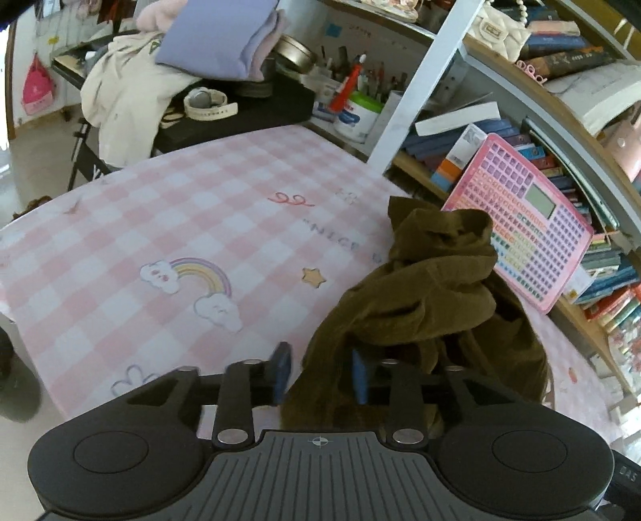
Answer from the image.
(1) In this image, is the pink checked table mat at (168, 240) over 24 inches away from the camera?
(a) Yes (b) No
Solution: (b) No
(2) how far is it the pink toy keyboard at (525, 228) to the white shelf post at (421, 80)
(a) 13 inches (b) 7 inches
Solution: (a) 13 inches
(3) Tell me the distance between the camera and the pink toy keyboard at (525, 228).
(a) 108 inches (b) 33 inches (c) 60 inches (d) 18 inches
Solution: (d) 18 inches
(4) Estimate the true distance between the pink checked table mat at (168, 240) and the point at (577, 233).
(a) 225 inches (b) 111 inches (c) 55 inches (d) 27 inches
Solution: (d) 27 inches
